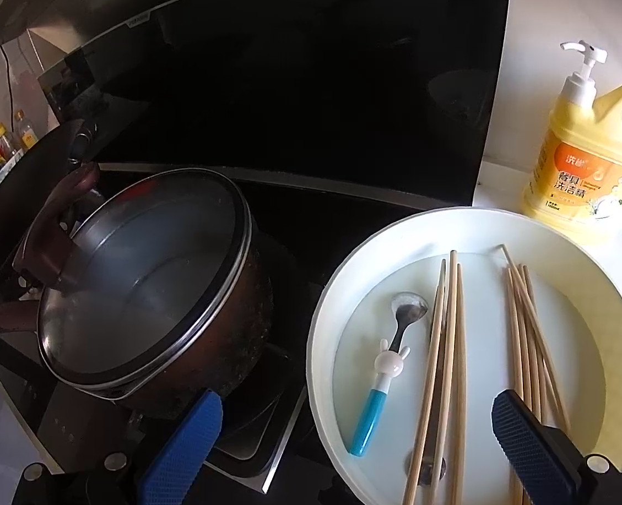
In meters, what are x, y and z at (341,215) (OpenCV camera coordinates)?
(0.037, -0.047, 0.417)

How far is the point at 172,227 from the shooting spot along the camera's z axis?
29.7 cm

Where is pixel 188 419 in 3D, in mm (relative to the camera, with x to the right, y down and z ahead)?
(-36, 45, 82)

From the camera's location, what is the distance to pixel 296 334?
275mm

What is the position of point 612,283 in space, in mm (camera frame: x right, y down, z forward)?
(265, 18, 210)

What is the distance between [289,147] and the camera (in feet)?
1.430

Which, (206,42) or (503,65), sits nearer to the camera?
(503,65)

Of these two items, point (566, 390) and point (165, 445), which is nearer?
point (165, 445)

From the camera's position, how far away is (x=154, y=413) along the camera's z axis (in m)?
0.196

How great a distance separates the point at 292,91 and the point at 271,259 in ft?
0.651

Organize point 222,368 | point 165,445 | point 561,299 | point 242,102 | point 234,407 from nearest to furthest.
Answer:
point 165,445 < point 222,368 < point 234,407 < point 561,299 < point 242,102

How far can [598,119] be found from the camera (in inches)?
8.50

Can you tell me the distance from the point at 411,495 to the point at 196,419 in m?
0.155

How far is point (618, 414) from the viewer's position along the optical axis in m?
0.168

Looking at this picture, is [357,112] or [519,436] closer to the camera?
[519,436]

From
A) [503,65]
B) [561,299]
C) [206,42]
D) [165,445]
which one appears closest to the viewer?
[165,445]

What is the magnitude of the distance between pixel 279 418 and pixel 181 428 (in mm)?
214

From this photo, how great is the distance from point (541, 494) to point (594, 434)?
9.50 inches

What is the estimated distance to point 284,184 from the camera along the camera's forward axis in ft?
1.568

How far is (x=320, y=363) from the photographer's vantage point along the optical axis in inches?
9.45

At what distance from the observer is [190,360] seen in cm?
17.7

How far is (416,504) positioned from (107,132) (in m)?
0.766

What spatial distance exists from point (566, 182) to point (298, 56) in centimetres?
31.5
